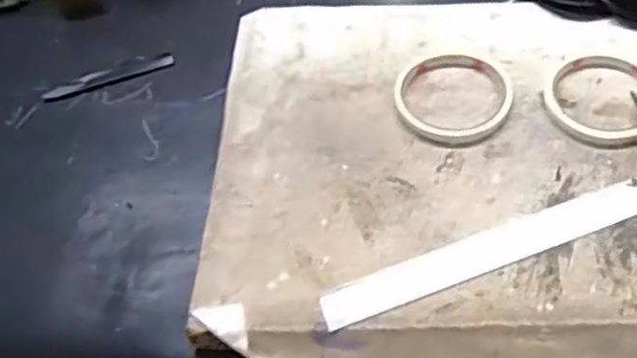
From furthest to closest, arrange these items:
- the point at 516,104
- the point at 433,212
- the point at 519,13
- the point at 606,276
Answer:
1. the point at 519,13
2. the point at 516,104
3. the point at 433,212
4. the point at 606,276

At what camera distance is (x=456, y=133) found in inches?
19.03

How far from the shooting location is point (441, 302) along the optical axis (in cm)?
40.7

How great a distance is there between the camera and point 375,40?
552mm

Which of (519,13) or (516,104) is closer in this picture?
(516,104)

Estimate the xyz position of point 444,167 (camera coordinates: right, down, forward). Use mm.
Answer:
(88, -8, 466)

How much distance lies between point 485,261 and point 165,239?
0.725 ft

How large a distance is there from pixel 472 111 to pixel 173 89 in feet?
0.808

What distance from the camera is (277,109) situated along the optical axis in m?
0.513

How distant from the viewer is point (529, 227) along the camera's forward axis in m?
0.429

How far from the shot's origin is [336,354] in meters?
0.411

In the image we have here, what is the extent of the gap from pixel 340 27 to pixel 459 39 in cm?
10.0

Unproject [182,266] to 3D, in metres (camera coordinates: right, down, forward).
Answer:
(-0.088, 0.058, 0.483)

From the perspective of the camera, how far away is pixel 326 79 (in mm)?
529

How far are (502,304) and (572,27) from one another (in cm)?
26.0

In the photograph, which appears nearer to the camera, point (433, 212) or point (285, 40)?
point (433, 212)

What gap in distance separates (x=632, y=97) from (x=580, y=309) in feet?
0.578

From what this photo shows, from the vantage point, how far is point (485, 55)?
0.524 m

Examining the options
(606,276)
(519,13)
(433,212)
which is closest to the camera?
(606,276)

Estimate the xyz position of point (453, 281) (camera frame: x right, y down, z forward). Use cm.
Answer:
(8.4, 6.3, 41.4)

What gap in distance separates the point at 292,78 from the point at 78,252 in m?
0.191

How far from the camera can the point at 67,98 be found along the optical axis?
0.594 meters

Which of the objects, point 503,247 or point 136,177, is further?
point 136,177
